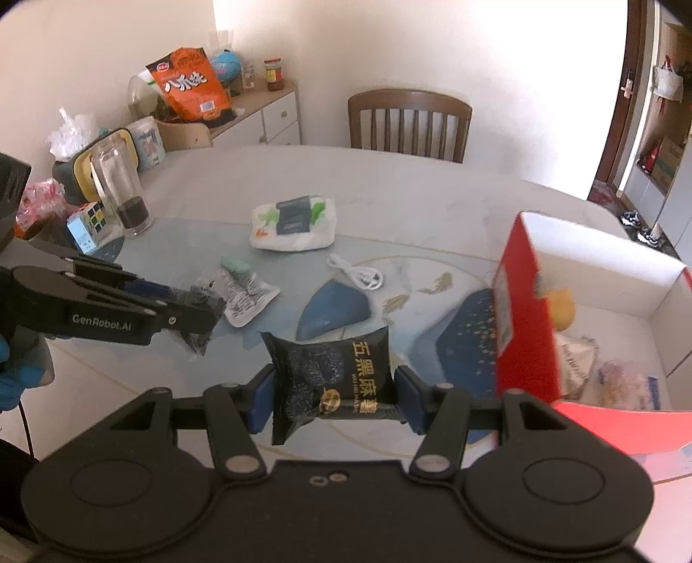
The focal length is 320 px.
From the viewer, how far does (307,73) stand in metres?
1.041

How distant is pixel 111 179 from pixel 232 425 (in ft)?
1.683

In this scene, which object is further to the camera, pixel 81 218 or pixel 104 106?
pixel 104 106

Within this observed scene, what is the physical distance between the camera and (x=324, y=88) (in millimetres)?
1077

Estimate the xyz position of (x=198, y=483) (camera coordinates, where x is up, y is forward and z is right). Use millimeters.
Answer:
(-34, 48, -26)

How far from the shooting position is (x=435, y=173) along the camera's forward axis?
0.552 meters

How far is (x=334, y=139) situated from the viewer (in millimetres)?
1233

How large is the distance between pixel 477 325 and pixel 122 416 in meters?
0.328

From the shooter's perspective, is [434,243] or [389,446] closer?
[389,446]

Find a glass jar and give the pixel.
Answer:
(119, 191)

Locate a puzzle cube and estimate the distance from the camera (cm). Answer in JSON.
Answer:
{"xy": [89, 225], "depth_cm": 45.4}

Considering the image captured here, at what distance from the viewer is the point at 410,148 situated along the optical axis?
1123mm

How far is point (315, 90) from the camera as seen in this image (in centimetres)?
109.0

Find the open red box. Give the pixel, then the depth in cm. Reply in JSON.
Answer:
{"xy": [528, 312], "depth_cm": 23.2}

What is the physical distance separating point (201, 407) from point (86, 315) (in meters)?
0.092

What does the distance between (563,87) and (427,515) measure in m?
1.336

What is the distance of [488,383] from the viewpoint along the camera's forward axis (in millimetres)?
276

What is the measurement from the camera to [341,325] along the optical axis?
1.087ft

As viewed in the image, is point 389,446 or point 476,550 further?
point 389,446

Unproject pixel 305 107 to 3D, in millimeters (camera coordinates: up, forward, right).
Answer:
(774, 1158, -139)
